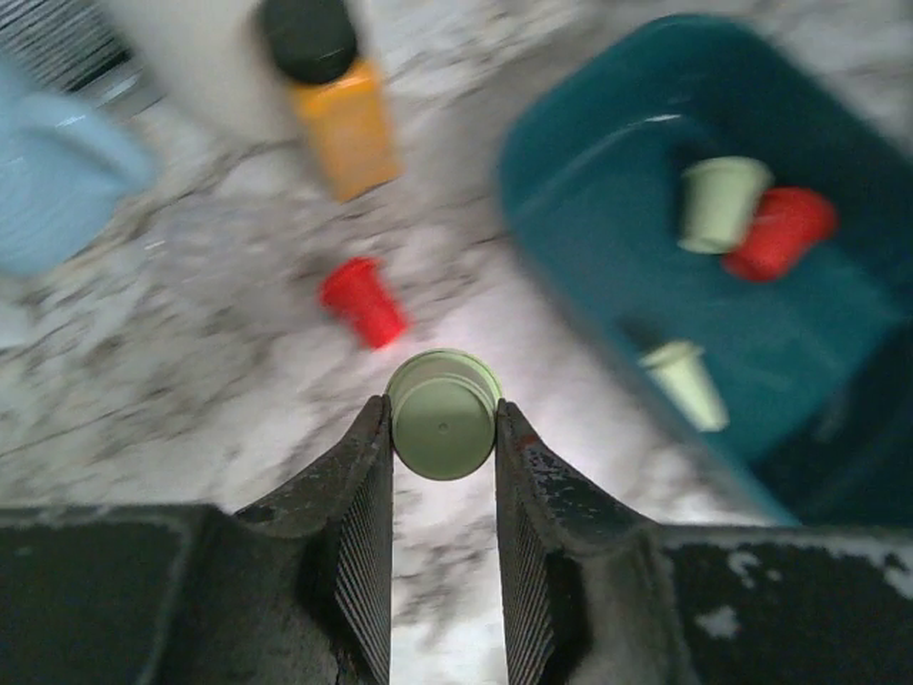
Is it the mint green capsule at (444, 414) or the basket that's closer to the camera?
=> The mint green capsule.
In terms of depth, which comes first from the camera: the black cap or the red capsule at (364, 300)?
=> The black cap.
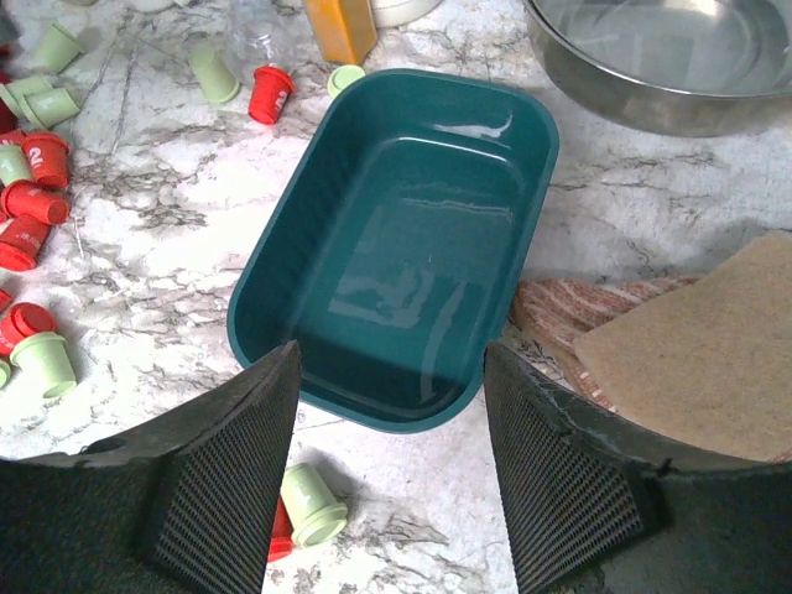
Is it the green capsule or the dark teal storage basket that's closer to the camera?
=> The green capsule.
